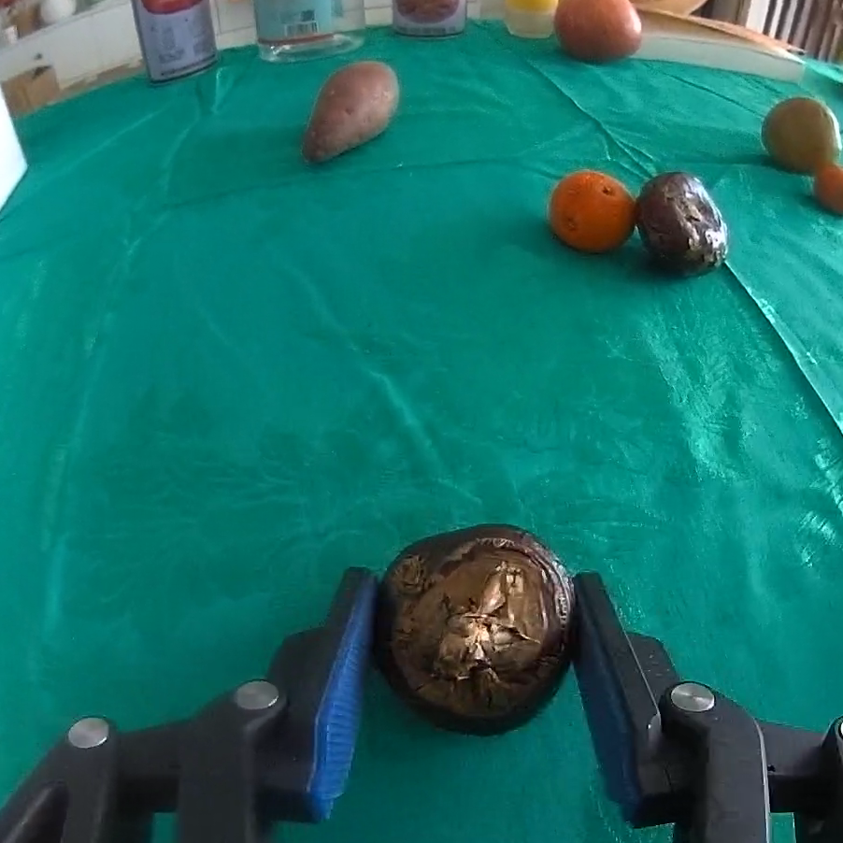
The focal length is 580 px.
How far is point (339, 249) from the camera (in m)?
0.201
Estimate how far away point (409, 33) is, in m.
0.385
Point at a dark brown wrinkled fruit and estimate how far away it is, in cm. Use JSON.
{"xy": [473, 639], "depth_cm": 9.5}
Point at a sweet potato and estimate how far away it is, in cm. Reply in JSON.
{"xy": [353, 110], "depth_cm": 23.0}
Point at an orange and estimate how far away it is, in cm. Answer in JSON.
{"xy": [592, 208], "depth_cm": 19.1}
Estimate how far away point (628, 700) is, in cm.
7.7
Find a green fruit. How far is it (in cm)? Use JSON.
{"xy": [798, 133], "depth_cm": 25.1}
